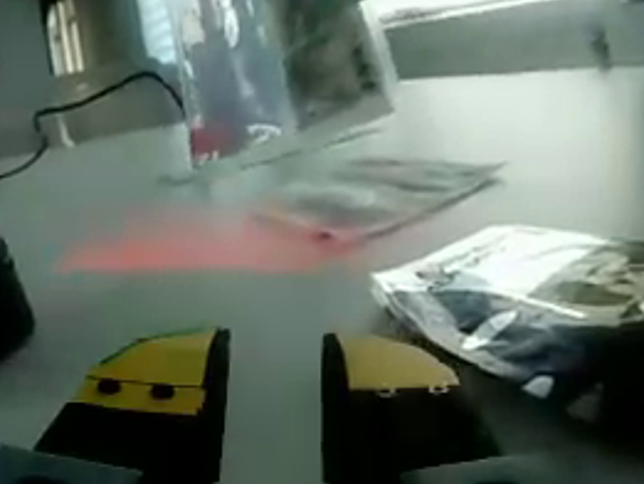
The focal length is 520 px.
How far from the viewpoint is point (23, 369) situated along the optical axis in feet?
0.698

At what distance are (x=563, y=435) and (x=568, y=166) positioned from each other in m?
0.287

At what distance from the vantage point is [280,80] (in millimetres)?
278

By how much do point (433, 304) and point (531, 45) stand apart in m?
1.436

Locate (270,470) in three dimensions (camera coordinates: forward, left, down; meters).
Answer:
(0.152, 0.014, 0.072)

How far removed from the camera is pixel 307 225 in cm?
36.7

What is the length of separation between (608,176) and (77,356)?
0.348 metres

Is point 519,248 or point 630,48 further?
point 630,48

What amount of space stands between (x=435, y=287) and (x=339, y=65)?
0.122 meters

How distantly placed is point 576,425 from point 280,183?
38.1cm

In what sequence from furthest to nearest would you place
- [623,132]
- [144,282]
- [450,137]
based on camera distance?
[450,137], [623,132], [144,282]

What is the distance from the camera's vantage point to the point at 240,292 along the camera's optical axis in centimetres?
27.9

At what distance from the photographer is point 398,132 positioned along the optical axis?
0.637m

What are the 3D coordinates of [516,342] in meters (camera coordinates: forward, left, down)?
(0.173, -0.068, 0.038)

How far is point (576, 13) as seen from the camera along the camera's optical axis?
4.006 feet

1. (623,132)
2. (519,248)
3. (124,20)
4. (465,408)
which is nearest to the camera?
(465,408)

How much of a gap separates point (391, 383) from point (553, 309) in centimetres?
10.9

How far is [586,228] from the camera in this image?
27.1cm

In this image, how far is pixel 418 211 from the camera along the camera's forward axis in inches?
13.96

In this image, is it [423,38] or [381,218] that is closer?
[381,218]

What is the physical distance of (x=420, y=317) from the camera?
0.207 metres

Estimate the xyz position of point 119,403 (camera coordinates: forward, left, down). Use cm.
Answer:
(9.3, 3.7, 3.3)

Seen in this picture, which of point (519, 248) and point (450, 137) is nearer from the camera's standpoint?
point (519, 248)
